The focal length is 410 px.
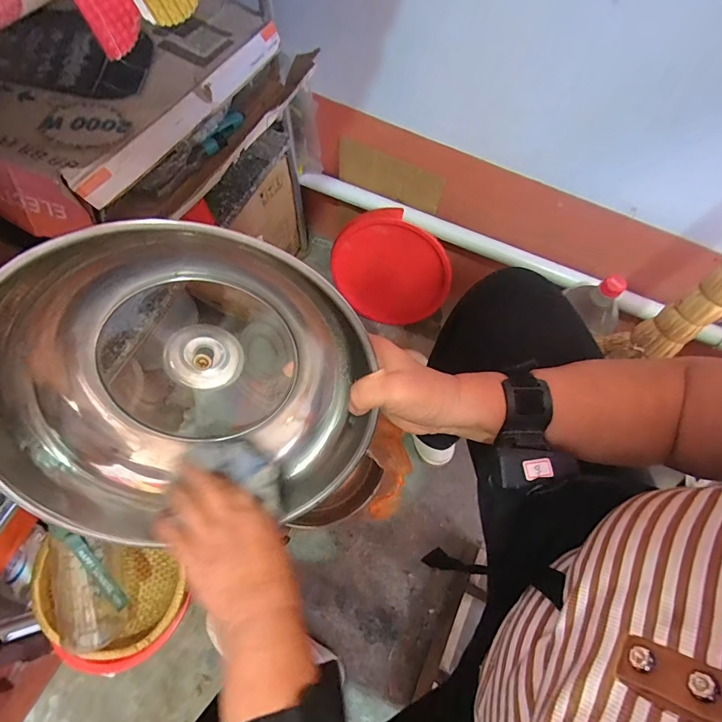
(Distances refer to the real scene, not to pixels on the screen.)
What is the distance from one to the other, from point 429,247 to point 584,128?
0.314m

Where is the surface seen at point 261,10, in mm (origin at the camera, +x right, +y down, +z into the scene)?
(-130, -458, 535)

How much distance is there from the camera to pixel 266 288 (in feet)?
1.071

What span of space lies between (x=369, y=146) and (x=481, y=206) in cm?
21.2

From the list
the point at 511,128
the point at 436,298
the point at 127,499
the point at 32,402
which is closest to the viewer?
the point at 32,402

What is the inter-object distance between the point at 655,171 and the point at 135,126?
0.568 m

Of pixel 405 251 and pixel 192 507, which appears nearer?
pixel 192 507

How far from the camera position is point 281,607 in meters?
0.288

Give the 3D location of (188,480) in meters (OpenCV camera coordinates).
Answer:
(-0.149, 0.103, 0.353)

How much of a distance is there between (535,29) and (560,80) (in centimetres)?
9.8

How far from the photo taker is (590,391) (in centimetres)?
31.6

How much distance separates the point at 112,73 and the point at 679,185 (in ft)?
2.134

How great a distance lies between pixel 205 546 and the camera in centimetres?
31.1

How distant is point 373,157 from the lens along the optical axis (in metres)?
0.698

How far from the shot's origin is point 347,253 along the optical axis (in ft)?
2.606

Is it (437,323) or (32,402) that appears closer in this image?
(32,402)

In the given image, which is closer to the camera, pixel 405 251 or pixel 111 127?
pixel 111 127

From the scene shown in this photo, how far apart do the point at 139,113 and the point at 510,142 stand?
50.4cm

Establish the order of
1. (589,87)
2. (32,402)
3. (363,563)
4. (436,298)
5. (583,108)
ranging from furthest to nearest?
1. (436,298)
2. (363,563)
3. (583,108)
4. (589,87)
5. (32,402)

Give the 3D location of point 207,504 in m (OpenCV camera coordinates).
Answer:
(-0.125, 0.117, 0.333)

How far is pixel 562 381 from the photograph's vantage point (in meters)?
0.327

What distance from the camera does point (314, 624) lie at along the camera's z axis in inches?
26.50

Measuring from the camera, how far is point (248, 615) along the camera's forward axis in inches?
11.09
